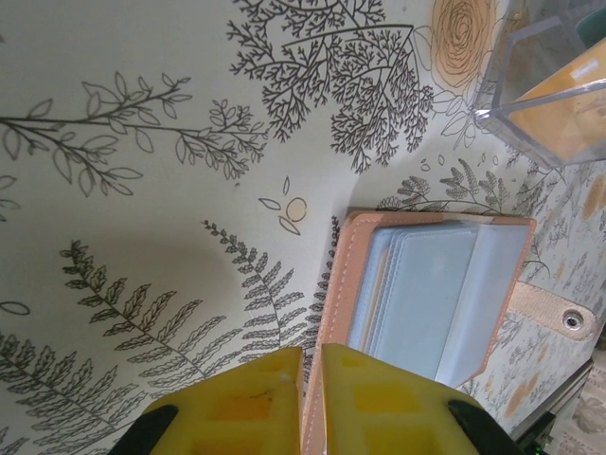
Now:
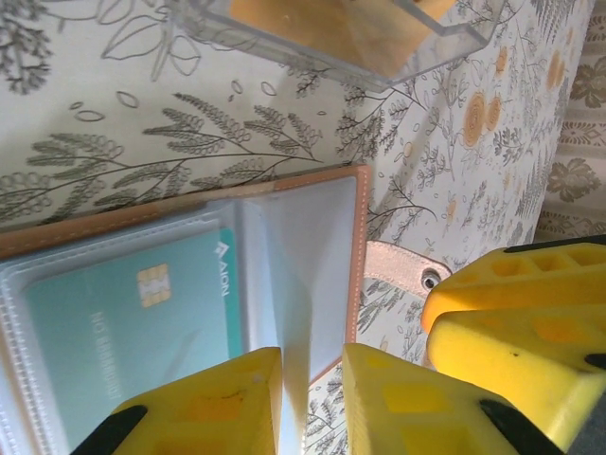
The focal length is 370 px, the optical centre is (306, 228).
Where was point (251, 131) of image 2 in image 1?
[480, 187]
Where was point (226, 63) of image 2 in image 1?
[484, 142]
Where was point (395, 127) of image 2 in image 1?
[546, 196]
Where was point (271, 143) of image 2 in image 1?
[485, 197]
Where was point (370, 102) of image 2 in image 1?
[539, 176]
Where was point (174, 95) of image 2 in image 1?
[458, 159]
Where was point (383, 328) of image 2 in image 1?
[494, 363]
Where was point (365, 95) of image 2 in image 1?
[538, 170]
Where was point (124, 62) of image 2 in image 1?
[447, 137]
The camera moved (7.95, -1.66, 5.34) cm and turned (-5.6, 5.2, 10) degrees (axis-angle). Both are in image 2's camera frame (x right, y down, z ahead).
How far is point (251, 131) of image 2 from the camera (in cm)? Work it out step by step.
In image 1: (480, 187)
Lens distortion: small
Without the rotation = (480, 187) rotated by (5.6, -5.2, -10) degrees = (431, 126)
Parallax in x = 431 − 251 = 180 px
Pixels from centre = 431 − 306 = 125 px
Depth = (focal length × move right − pixels from centre × move ahead) ÷ parallax = (370 × 7.95 − 125 × 5.34) ÷ 180 = (2941.5 − 667.5) ÷ 180 = 2274 ÷ 180 = 12.6 cm
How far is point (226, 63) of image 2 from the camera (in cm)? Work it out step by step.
In image 1: (484, 142)
Lens distortion: small
Without the rotation = (484, 142) rotated by (5.6, -5.2, -10) degrees = (429, 80)
Parallax in x = 429 − 226 = 203 px
Pixels from centre = 429 − 306 = 123 px
Depth = (focal length × move right − pixels from centre × move ahead) ÷ parallax = (370 × 7.95 − 123 × 5.34) ÷ 203 = (2941.5 − 656.82) ÷ 203 = 2284.68 ÷ 203 = 11.3 cm
